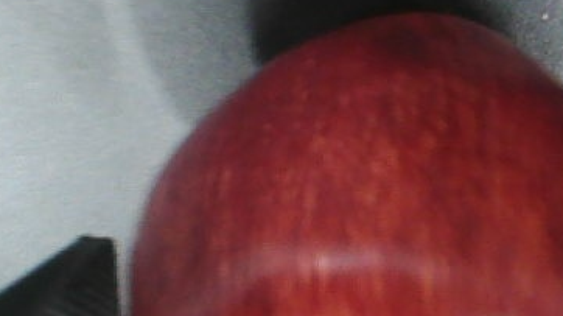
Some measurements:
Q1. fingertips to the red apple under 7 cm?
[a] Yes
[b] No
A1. a

